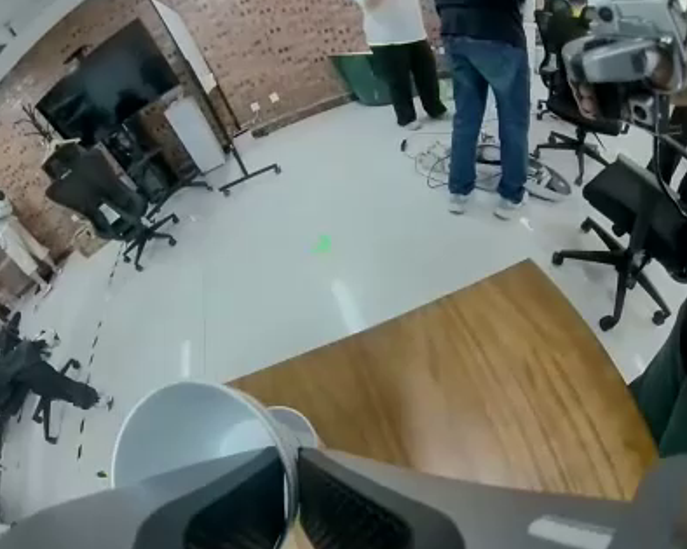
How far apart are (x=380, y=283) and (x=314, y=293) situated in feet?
1.080

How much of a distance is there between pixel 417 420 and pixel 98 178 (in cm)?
217.7

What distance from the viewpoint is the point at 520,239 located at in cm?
130.2

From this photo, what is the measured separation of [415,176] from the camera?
70.35 inches

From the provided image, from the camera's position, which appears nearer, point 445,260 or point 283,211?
point 445,260

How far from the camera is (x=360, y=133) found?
2397 millimetres

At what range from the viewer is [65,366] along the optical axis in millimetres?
1152

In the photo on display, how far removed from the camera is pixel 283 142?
2650 mm

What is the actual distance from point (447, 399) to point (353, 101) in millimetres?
3576

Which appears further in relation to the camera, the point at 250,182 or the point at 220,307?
the point at 250,182

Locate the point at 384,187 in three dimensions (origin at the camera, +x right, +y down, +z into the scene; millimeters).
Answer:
(280, -582, 1770)

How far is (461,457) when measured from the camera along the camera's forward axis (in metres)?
0.221

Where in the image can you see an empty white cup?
(190, 427)

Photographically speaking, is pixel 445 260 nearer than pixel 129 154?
Yes

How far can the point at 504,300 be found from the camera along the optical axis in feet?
1.068

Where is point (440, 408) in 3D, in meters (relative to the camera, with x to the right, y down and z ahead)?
(0.108, 0.138, 0.256)

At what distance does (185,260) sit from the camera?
170.2cm

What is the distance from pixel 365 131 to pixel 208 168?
1.723 metres
